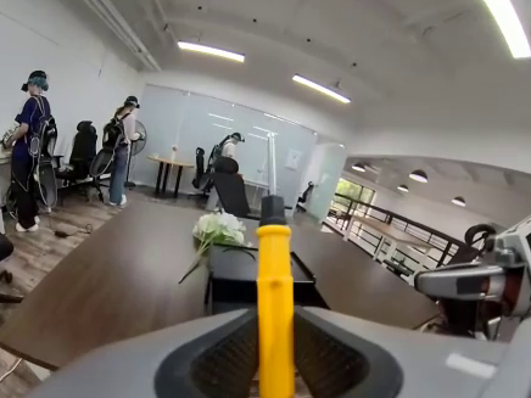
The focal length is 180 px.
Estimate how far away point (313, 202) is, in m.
4.96
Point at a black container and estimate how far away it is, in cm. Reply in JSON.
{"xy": [240, 267], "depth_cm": 39.7}
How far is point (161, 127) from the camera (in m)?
3.47
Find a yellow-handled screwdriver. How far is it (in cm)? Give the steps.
Position in the image: (273, 313)
Edge pixels: (257, 301), (294, 301)
Apparent span = 294 - 257 = 37 px
Real span ≈ 2.2 cm
Depth = focal length × real span / apparent span = 180 × 2.2 / 37 = 10.7 cm
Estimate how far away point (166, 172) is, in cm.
341.4
